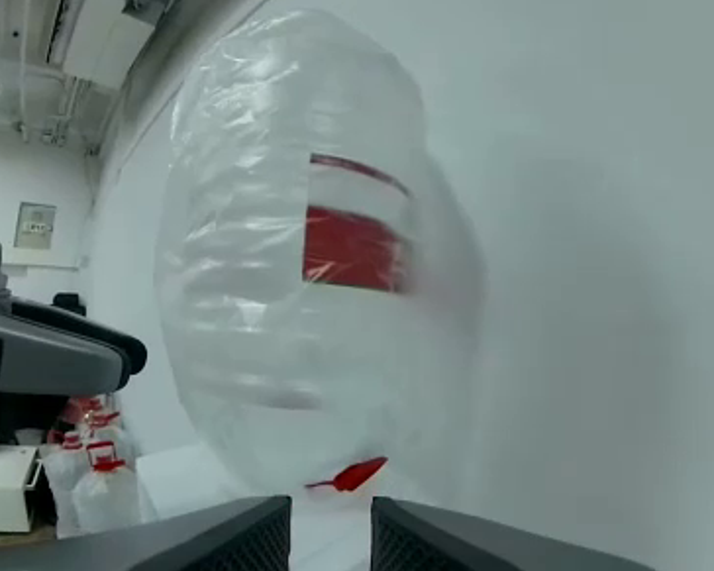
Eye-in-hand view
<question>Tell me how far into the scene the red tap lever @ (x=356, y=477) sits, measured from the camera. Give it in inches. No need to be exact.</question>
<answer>8</answer>
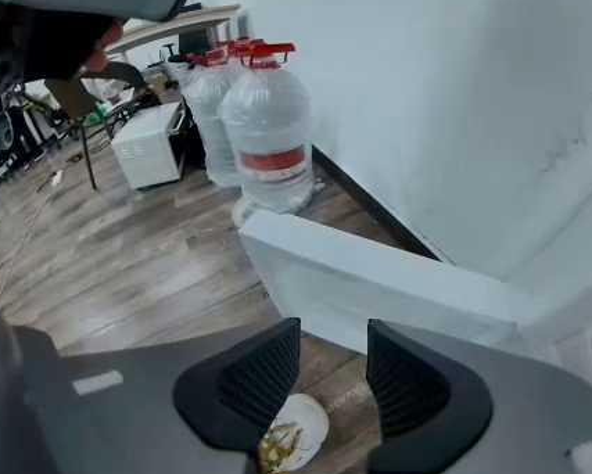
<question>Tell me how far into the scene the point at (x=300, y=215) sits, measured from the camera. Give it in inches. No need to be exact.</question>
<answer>29</answer>
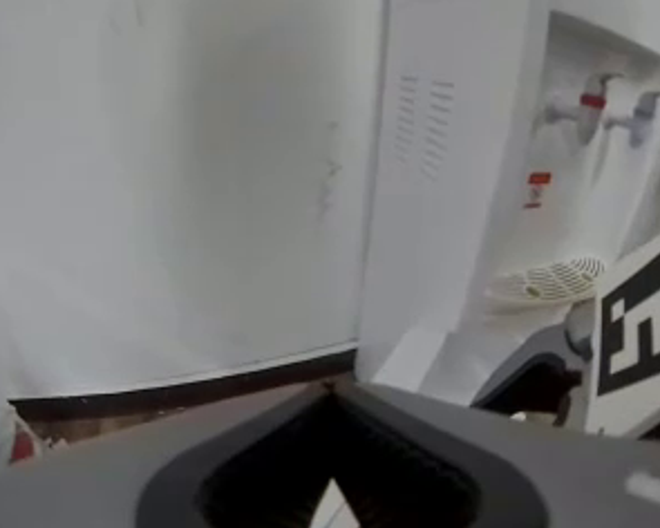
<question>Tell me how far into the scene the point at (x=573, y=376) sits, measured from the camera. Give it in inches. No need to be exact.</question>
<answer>7</answer>
